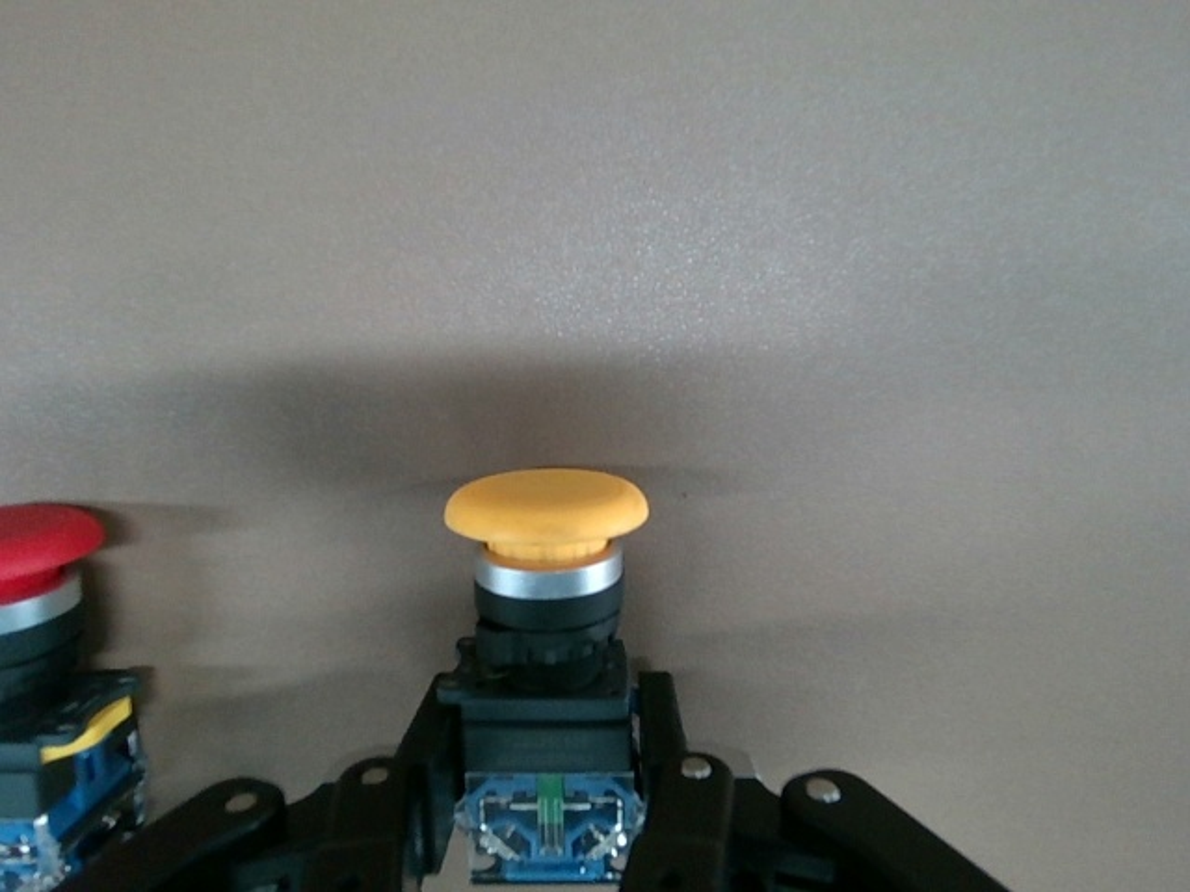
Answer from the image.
Operator: How long is the yellow button seen at (547,515) physically? Report lengths in centimetres.
Robot: 4.0
